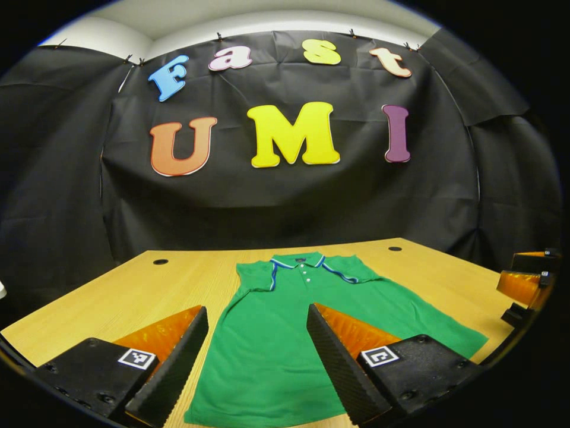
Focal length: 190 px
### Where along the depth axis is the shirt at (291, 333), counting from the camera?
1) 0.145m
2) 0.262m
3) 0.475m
2

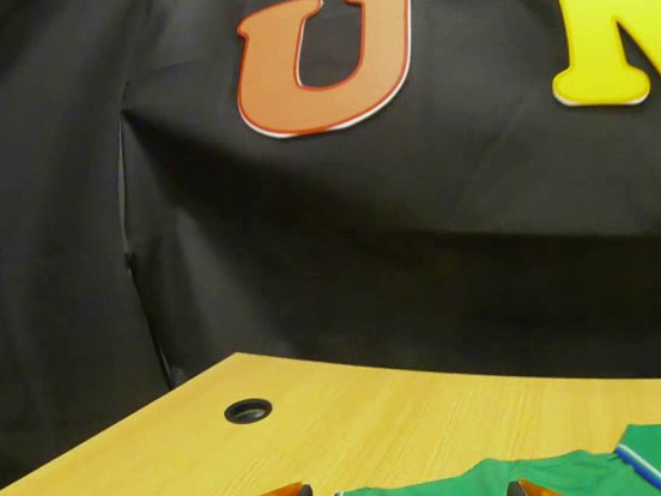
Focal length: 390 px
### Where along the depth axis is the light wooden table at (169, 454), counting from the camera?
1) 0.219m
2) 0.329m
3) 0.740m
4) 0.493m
2

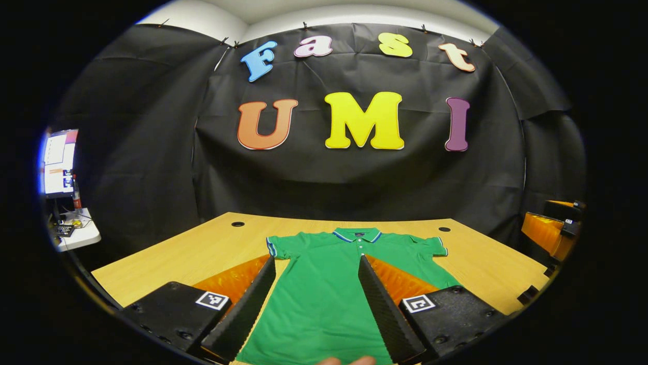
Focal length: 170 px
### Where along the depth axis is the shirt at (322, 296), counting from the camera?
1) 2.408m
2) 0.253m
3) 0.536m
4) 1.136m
2

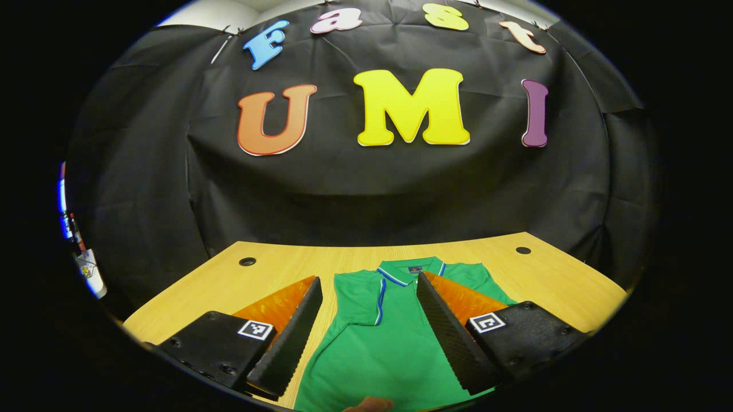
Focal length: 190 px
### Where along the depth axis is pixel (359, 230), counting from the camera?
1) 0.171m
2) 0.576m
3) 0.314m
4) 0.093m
2

